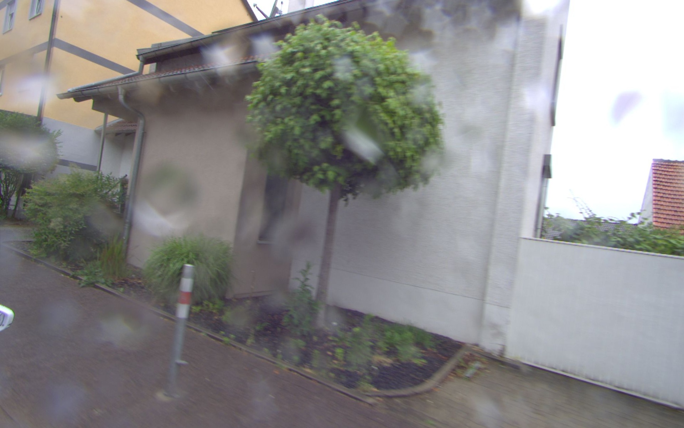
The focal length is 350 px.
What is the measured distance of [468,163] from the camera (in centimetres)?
534

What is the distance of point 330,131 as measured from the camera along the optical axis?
3782 millimetres

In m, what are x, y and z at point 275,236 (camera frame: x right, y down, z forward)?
(-1.31, 0.23, 6.76)

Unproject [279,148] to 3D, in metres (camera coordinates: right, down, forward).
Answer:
(-0.71, -0.81, 3.92)

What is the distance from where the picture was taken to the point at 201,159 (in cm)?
629

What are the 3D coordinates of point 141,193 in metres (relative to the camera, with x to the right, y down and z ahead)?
(-4.15, -0.59, 7.22)

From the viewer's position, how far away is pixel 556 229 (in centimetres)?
949

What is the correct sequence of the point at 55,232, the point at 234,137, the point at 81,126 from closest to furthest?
the point at 234,137 < the point at 55,232 < the point at 81,126

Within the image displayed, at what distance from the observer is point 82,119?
42.3 feet

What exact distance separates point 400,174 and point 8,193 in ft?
43.9

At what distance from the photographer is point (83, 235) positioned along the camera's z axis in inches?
257

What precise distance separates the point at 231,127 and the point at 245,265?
88.6 inches

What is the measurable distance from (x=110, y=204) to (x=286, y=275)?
395 cm

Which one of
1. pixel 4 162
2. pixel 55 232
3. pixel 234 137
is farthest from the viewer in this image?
pixel 4 162

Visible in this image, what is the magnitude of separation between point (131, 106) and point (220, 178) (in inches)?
140

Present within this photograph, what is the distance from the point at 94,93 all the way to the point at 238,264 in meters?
5.16

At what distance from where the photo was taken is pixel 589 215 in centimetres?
1012

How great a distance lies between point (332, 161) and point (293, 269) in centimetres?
314

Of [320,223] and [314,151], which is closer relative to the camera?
[314,151]

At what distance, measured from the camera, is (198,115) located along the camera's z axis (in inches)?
253

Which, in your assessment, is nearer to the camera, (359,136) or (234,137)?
(359,136)

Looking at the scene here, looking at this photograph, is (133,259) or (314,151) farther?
(133,259)

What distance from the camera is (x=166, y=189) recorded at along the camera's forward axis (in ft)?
22.2
